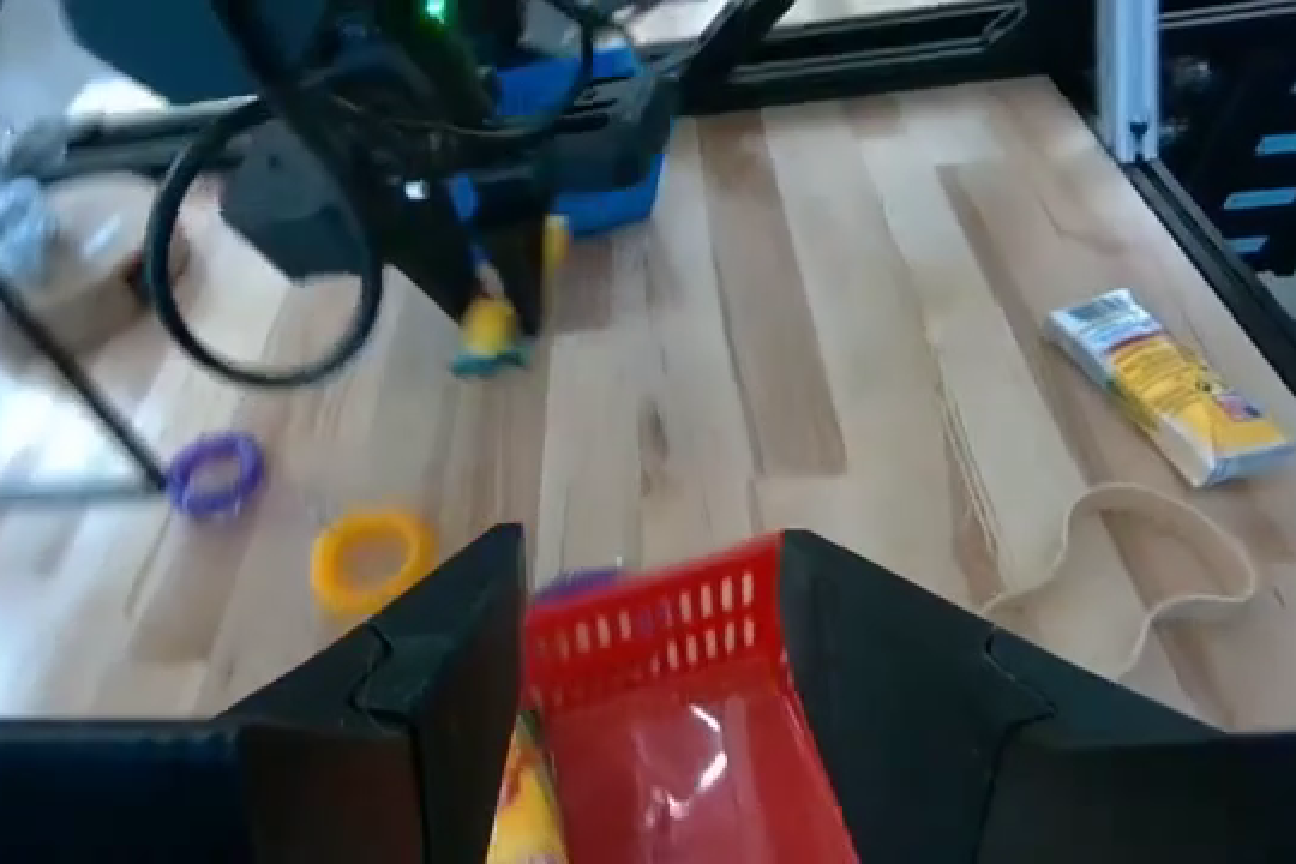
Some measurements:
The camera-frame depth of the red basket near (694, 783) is 25 centimetres.
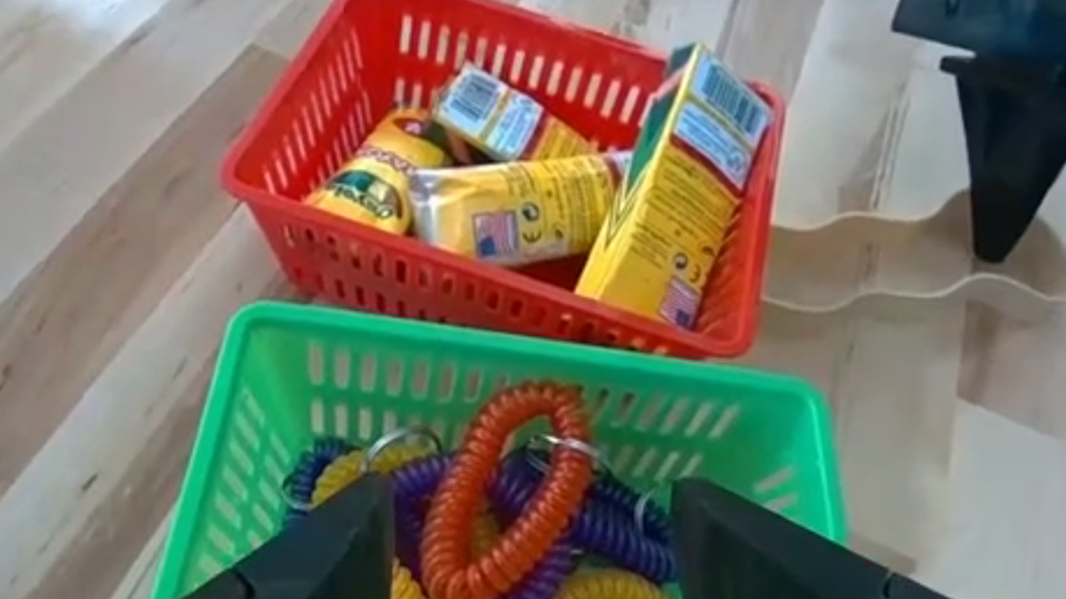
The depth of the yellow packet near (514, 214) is 22 centimetres.
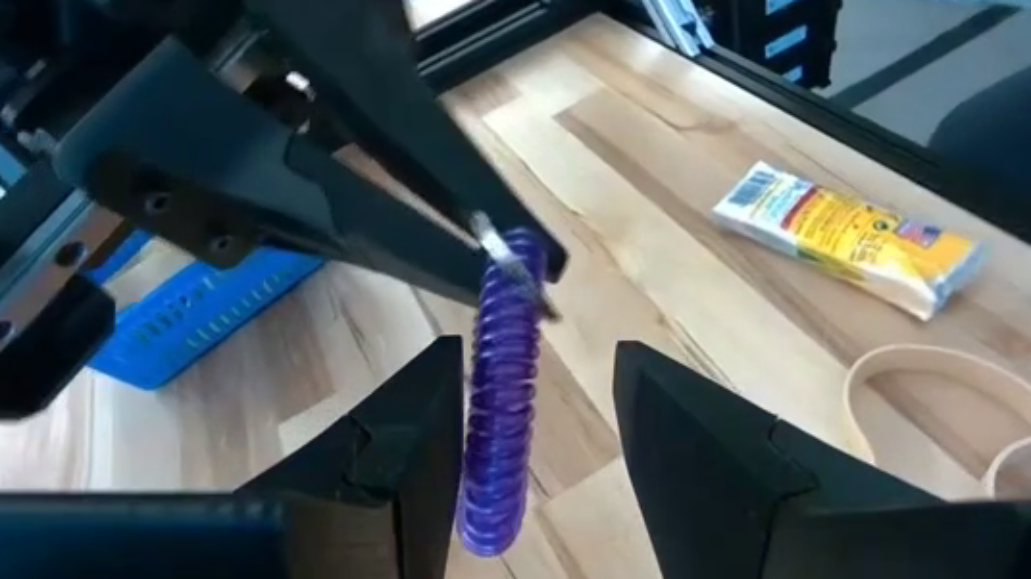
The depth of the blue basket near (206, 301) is 32 centimetres.
